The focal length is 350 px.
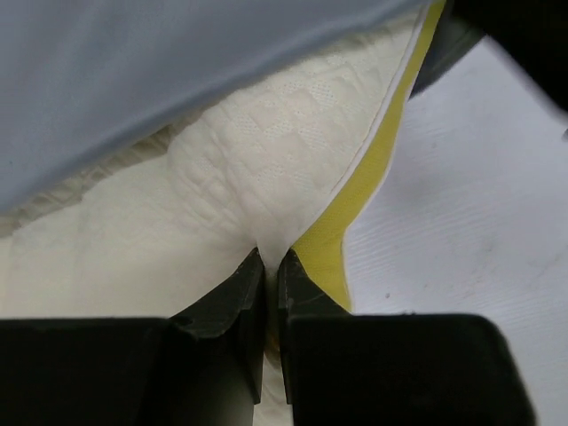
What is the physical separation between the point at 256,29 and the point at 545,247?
28.2cm

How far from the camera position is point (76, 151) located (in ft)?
0.665

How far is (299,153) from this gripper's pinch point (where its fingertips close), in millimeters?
54

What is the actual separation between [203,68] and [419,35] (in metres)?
0.111

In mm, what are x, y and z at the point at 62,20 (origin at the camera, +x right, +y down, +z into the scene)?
(-127, -111, 194)

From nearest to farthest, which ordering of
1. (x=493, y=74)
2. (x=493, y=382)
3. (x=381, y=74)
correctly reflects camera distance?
(x=493, y=382)
(x=381, y=74)
(x=493, y=74)

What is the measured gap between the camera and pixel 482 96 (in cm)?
28.0

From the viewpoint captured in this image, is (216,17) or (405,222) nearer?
(216,17)

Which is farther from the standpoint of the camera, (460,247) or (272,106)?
(460,247)

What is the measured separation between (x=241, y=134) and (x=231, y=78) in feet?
0.104

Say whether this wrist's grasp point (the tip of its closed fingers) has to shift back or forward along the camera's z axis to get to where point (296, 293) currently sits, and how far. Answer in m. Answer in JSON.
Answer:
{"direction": "back", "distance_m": 0.056}

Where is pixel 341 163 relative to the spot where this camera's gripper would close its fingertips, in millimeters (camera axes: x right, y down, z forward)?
(34, -44, 26)

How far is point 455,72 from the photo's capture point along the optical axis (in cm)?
27.9

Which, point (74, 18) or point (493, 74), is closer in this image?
point (74, 18)

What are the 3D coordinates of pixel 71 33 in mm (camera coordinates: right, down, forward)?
(-122, -105, 195)

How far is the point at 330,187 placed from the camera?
0.176m

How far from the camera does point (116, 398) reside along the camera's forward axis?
1.16 inches

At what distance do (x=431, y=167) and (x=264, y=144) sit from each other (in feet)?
0.559

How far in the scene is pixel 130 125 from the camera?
197mm

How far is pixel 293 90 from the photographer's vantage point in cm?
17.6

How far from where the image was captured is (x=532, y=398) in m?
0.292

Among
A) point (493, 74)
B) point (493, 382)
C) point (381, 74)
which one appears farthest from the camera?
point (493, 74)

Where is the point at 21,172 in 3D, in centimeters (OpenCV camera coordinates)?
(-15.8, -2.7, 20.4)

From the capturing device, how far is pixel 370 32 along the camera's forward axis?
0.564ft

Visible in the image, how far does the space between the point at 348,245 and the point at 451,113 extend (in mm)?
137

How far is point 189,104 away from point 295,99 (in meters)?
0.059

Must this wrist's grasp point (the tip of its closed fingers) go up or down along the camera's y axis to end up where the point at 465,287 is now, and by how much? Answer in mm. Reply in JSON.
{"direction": "down", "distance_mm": 42}
